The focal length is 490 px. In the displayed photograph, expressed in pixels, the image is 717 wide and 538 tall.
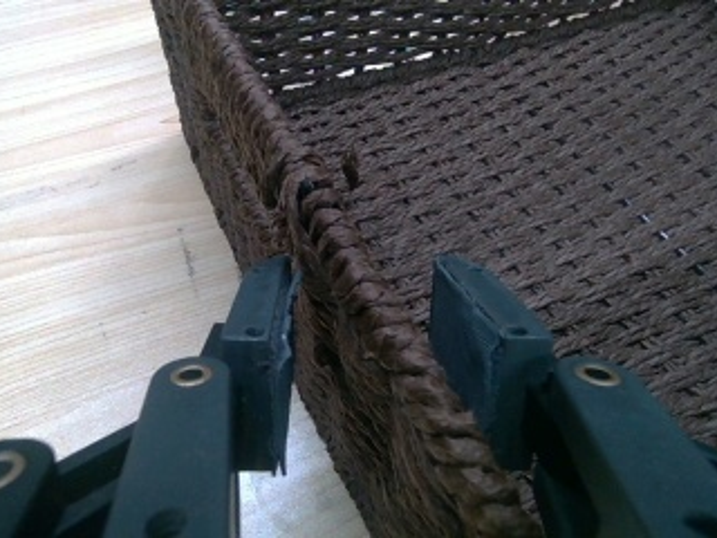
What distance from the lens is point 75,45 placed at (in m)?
0.307

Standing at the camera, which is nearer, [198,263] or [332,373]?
[332,373]

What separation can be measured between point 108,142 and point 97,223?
5.8 centimetres

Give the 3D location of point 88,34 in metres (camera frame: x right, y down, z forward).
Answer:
(-0.184, -0.160, 0.314)

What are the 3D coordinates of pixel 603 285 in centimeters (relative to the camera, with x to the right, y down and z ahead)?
(10.3, 0.7, 21.5)

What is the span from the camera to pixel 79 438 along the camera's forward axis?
0.578 ft

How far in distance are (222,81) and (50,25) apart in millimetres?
273

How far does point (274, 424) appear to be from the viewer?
7.6cm

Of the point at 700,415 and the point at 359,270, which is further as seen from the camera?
the point at 700,415

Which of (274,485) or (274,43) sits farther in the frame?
(274,43)

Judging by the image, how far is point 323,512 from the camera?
172 mm

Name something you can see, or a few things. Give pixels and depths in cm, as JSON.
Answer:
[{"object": "basket", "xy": [352, 303], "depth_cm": 8.4}]

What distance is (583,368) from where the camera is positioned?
0.240 ft

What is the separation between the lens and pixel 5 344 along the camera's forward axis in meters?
0.193

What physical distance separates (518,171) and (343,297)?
19.2cm

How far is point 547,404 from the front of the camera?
73 mm

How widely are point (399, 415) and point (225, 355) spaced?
0.029 m

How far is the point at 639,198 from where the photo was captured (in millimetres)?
247
